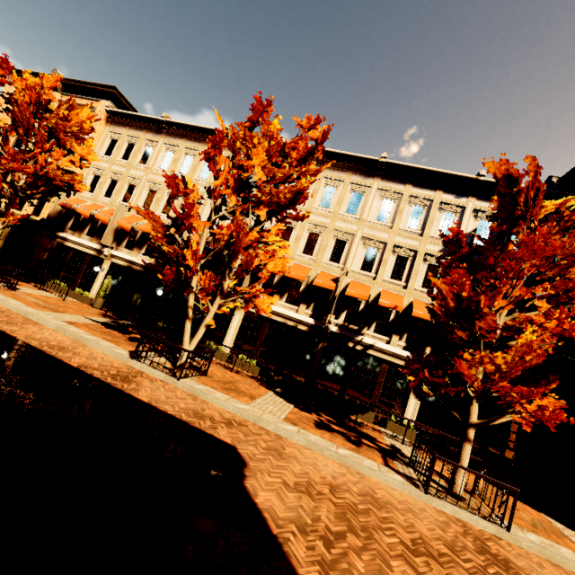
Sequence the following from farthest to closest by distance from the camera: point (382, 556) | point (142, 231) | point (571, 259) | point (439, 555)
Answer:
point (142, 231), point (571, 259), point (439, 555), point (382, 556)

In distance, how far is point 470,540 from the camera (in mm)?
6344

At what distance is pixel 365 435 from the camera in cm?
1120

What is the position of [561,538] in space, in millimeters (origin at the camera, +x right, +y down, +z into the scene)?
(7601, 6977, 7988)

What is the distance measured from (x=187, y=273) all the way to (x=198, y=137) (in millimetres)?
12434

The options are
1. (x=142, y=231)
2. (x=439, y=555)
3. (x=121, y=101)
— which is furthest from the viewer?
(x=121, y=101)

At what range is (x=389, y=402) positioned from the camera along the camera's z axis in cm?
1416

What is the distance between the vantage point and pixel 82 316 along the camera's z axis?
1399cm

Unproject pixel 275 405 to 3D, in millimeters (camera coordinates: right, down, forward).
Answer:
(-453, 4411, 10734)

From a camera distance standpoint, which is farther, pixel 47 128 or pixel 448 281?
pixel 47 128

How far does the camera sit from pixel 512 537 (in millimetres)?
6953

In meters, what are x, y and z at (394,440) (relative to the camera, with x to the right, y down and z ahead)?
(4.43, 6.33, 11.88)

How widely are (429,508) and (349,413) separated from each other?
258 inches

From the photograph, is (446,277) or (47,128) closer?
(446,277)

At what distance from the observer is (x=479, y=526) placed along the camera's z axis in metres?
7.12

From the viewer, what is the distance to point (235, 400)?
9.70 m

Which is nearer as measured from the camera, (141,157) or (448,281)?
(448,281)

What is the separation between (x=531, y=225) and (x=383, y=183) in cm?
847

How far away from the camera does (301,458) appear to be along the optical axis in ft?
24.3

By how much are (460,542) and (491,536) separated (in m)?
1.52

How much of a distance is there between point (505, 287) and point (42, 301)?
19.1 m

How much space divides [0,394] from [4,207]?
12298 mm

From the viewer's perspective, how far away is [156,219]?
986cm
